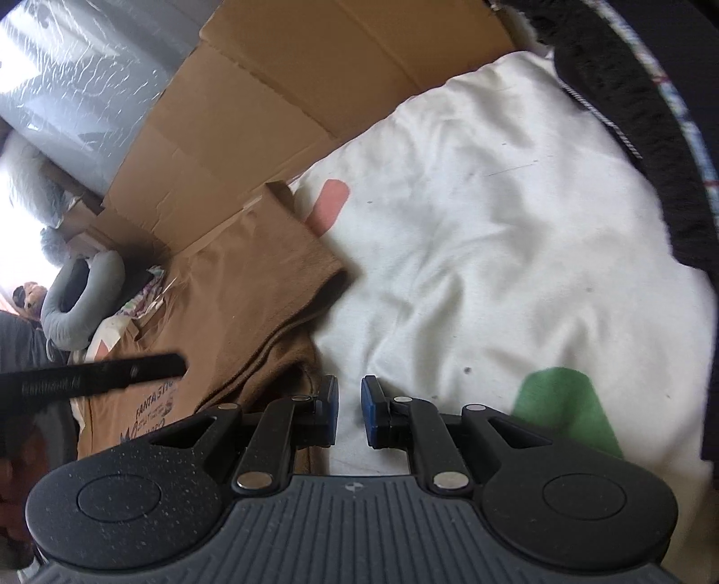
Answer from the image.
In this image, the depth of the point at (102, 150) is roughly 43.7 centimeters.
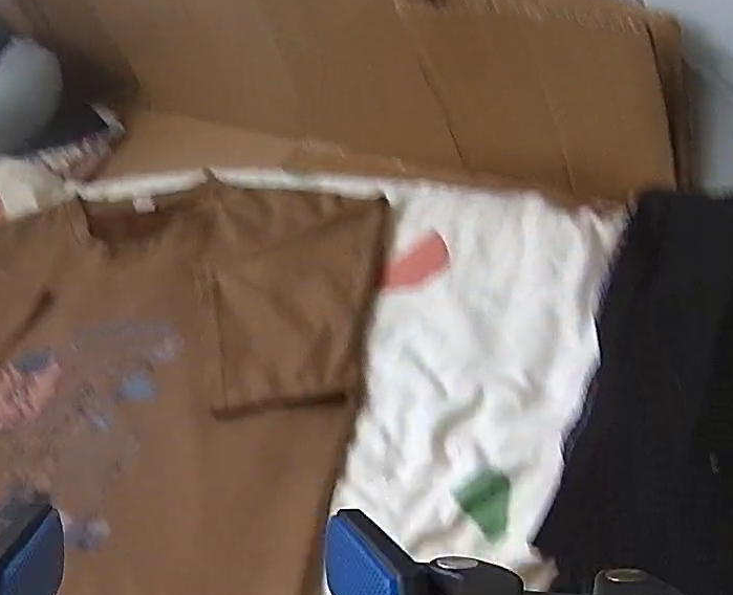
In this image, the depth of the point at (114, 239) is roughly 82.4 centimeters.
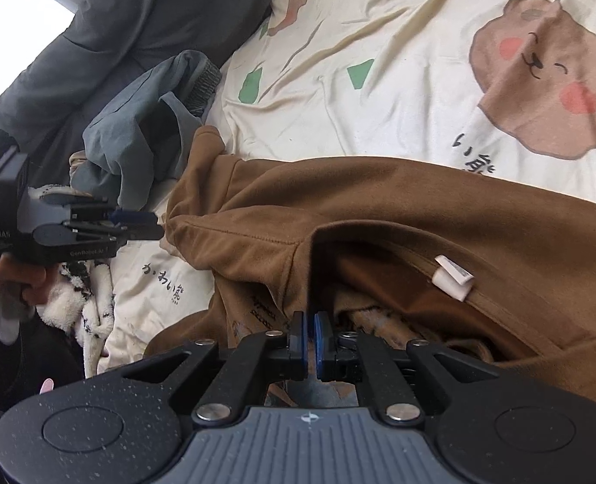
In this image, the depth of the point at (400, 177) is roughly 21.7 centimeters.
